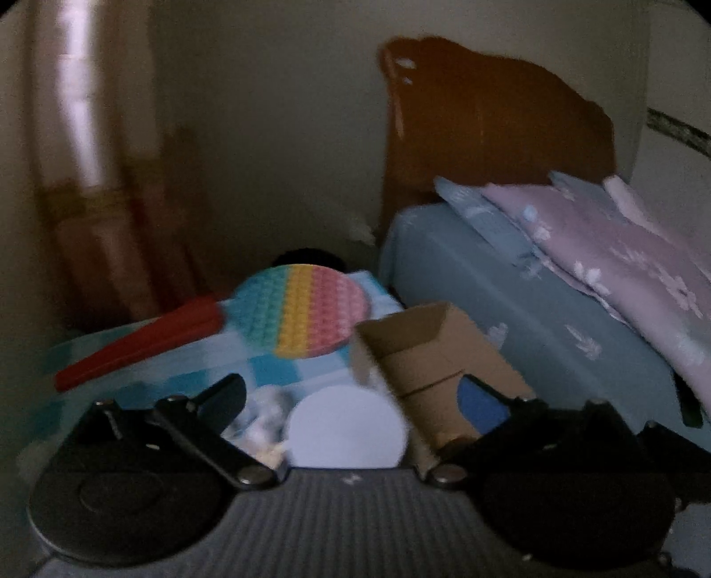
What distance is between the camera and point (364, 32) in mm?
864

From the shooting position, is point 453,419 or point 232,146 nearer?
point 453,419

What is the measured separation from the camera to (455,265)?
2.883 ft

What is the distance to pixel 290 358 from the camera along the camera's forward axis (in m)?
0.410

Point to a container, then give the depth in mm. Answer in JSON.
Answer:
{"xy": [346, 429], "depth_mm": 258}

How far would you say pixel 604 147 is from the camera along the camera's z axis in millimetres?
1438

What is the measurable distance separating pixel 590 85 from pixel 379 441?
2.216 metres

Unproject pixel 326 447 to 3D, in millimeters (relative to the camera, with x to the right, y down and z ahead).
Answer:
(-21, 118, 243)

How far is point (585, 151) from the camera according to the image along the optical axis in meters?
1.364

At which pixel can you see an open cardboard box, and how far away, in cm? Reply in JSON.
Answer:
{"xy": [427, 351], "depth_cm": 41.9}

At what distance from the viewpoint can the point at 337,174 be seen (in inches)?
45.17

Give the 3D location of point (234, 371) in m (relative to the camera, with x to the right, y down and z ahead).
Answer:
(-0.147, 0.090, 0.386)

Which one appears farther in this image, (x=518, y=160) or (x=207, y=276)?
(x=518, y=160)

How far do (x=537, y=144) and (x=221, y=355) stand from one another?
1517mm

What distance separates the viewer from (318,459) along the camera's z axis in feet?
0.769

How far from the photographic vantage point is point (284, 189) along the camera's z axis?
3.628ft

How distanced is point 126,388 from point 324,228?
1.014 meters

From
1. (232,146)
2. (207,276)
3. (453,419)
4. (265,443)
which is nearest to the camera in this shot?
(265,443)

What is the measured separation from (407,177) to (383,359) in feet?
2.716
